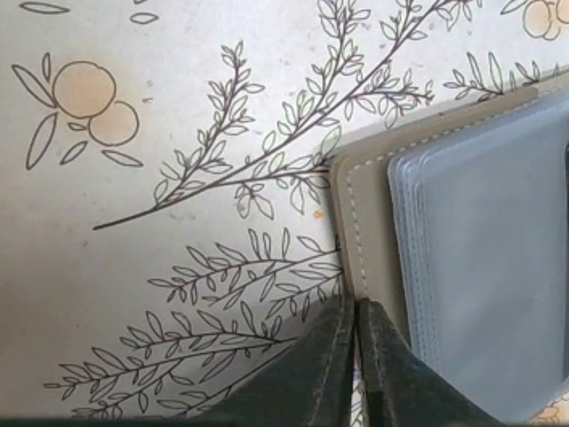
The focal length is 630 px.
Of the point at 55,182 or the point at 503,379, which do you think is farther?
the point at 503,379

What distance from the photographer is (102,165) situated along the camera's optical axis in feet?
0.391

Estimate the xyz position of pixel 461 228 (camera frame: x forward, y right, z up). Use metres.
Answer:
(0.147, 0.042, -0.003)

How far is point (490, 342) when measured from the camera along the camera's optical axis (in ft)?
0.536

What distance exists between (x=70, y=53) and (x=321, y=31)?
4.7 cm

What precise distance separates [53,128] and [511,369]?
0.433 ft

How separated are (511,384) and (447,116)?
82mm

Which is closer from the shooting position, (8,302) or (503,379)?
(8,302)

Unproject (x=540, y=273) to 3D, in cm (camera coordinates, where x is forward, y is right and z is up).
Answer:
(16.5, 7.0, -1.6)

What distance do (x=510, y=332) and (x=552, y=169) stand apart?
0.149 ft

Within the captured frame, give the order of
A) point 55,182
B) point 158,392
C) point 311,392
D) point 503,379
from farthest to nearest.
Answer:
1. point 503,379
2. point 158,392
3. point 55,182
4. point 311,392

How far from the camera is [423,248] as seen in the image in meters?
0.143

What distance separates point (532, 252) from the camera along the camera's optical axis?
161 millimetres

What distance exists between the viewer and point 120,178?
0.121 m

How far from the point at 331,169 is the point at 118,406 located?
0.219ft

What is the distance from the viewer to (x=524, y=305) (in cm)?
16.6

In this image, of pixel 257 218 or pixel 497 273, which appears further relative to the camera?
pixel 497 273

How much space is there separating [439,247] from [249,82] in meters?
0.058

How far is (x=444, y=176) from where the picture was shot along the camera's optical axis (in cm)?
14.0

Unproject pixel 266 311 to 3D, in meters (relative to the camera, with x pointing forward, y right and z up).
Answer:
(0.142, -0.004, -0.022)

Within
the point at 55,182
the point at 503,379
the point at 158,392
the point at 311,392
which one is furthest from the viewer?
the point at 503,379

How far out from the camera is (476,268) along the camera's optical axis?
153 millimetres

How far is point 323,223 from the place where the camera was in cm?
14.1
